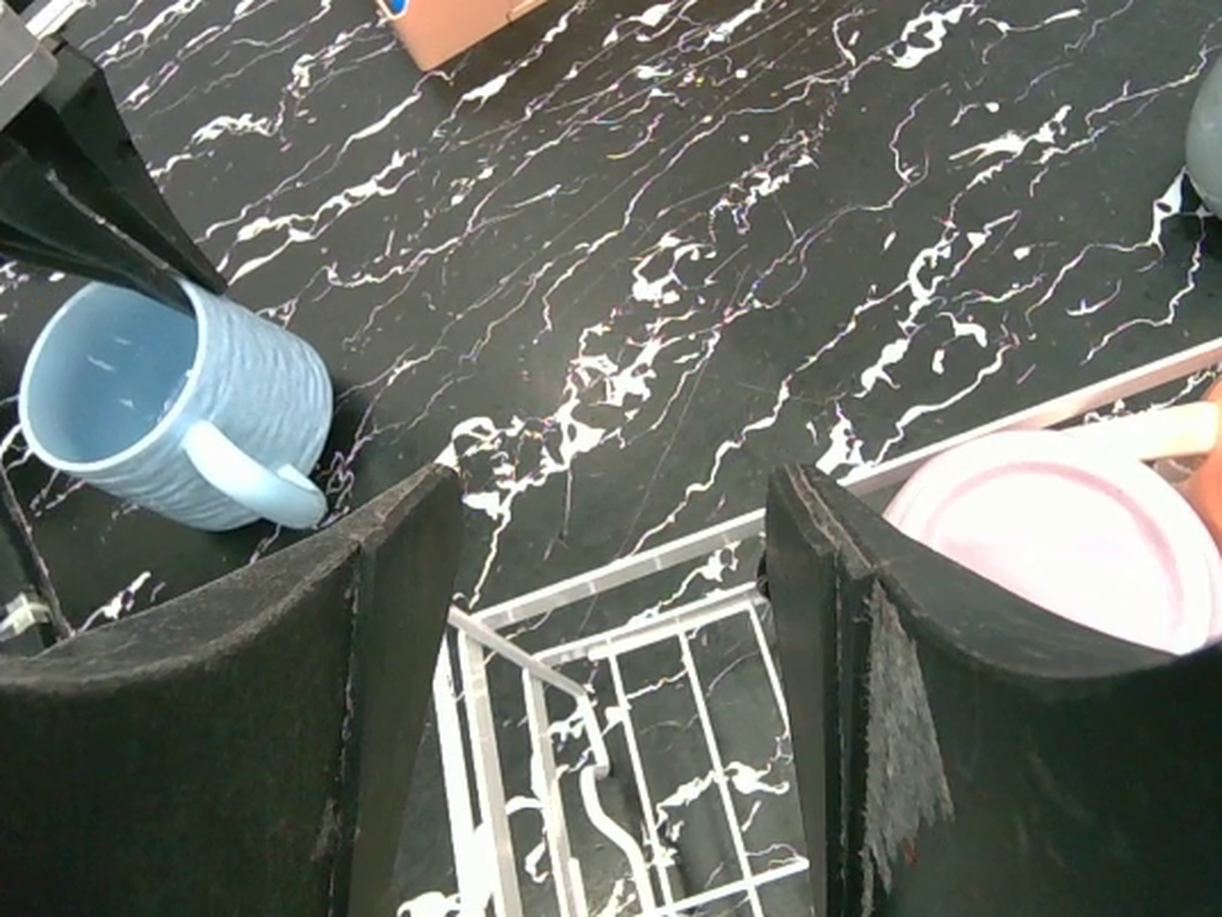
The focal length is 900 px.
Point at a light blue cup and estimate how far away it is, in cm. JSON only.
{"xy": [197, 416], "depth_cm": 35.5}
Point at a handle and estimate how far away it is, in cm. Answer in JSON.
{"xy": [283, 496], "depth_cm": 36.3}
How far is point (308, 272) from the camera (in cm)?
50.2
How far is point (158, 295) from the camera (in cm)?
36.2
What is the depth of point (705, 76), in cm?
50.5
